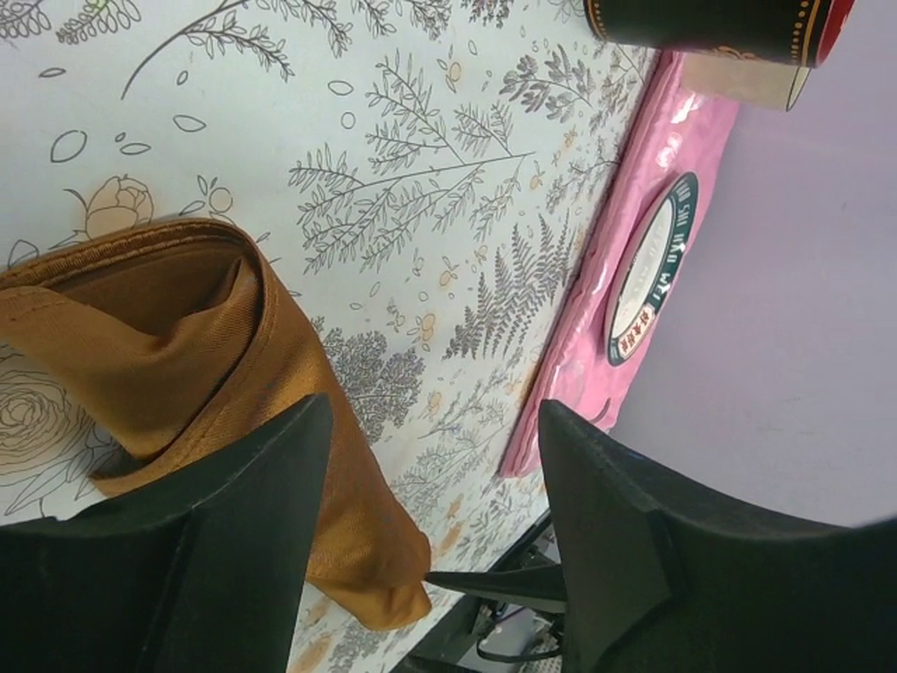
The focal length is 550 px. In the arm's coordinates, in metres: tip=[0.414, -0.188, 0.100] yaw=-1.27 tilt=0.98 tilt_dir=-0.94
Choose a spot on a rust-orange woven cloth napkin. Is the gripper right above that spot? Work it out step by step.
Rust-orange woven cloth napkin: pixel (170, 328)
Spot straight below the gripper: (295, 340)
Offset right in the image ≈ -0.033 m
Offset up in the image ≈ 0.019 m
Image right, in the arm's axes = (cos(yaw), sin(yaw)) = (cos(-1.27), sin(-1.27)) = (0.296, -0.955)
Image up, in the arm's axes = (-sin(yaw), cos(yaw)) = (0.955, 0.296)
Move = offset right × image right + offset up × image up = -0.033 × (0.296, -0.955) + 0.019 × (0.955, 0.296) = (0.008, 0.037) m
Goal = tip + move = (0.414, -0.188) + (0.008, 0.037) = (0.422, -0.151) m
Distance to move = √(0.008² + 0.037²) = 0.038 m
Lined up (within 0.02 m)? 0.038 ≥ 0.02, so no
